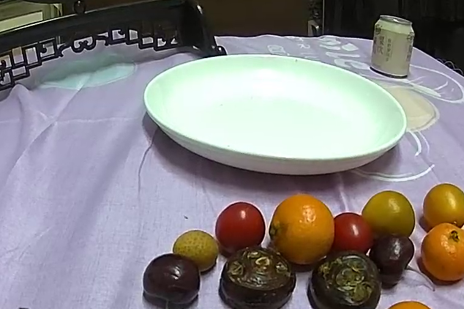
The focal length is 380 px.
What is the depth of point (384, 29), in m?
0.470
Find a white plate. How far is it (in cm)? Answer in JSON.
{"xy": [270, 114], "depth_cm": 37.6}
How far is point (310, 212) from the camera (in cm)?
20.7
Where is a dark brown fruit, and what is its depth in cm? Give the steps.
Location: (256, 277)
Edge pixels: (221, 276), (295, 282)
Size in the image = √((295 − 221)² + (282 − 276)²) = 74 px
Real size ≈ 3.9 cm
Depth = focal length × real size / size in the image = 380 × 3.9 / 74 = 20.0 cm
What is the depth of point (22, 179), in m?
0.299
